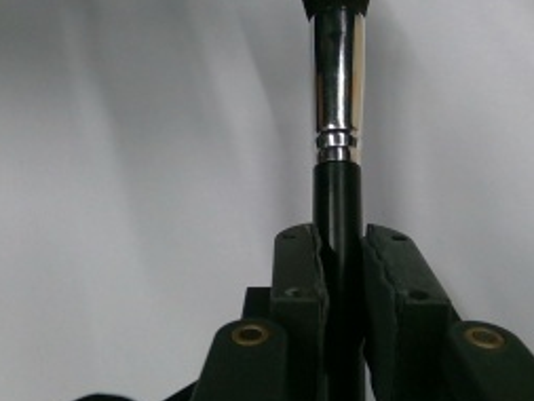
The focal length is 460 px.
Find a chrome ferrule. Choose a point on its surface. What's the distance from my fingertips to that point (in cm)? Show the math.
Where the fingertips would meet: pixel (329, 254), depth ≈ 11.2 cm
Chrome ferrule: pixel (338, 24), depth ≈ 10.2 cm
Forward = object depth − fingertip depth = 10.2 − 11.2 = -1.0 cm
Right of the fingertips ≈ 0.1 cm
Down from the fingertips ≈ -5.2 cm
Straight-line distance = √(forward² + right² + down²) = √((-1.0)² + 0.1² + (-5.2)²) = 5.3 cm
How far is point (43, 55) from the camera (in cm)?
18.0
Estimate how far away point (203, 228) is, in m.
0.150
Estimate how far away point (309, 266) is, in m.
0.083
